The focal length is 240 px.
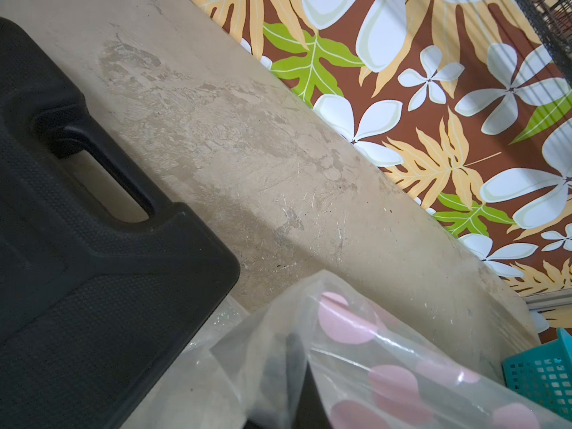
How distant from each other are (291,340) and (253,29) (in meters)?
0.504

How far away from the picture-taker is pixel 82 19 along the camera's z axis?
26.7 cm

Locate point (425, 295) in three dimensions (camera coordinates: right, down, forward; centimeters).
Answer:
(23.7, 12.9, 40.6)

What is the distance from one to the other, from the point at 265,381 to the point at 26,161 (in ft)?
0.540

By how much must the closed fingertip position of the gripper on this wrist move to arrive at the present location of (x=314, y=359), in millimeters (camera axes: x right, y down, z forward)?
(13, 18, 25)

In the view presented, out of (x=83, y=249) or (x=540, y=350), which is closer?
(x=83, y=249)

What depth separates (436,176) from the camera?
21.07 inches

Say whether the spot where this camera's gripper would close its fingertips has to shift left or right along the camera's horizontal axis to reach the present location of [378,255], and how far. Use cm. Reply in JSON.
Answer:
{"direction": "right", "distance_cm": 14.6}

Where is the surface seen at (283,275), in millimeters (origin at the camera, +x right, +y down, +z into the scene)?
(-3, 64, 270)

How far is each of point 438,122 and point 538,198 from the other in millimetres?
285

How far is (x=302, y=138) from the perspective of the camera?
404mm

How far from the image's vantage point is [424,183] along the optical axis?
0.557 metres

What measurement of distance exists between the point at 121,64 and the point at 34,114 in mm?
160

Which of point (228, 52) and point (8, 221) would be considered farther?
point (228, 52)

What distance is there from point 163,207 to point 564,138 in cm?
64.4

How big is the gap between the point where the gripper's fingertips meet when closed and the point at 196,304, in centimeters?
7.9

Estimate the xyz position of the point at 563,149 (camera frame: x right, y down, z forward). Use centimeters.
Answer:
(50.7, -11.2, 42.9)

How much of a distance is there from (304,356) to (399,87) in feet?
1.591

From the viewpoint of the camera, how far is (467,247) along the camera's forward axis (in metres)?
0.650

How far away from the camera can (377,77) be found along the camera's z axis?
434 millimetres

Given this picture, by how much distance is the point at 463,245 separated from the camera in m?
0.589

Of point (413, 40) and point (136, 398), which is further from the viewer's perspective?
point (413, 40)

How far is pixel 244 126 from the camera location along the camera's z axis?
33.7 cm

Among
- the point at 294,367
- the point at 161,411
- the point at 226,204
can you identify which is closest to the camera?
the point at 294,367

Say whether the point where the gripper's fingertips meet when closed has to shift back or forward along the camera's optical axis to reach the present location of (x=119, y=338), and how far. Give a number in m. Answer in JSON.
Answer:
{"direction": "forward", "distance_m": 0.028}

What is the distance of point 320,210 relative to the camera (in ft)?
1.153

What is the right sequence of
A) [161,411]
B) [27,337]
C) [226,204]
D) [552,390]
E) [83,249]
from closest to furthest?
1. [27,337]
2. [83,249]
3. [161,411]
4. [226,204]
5. [552,390]
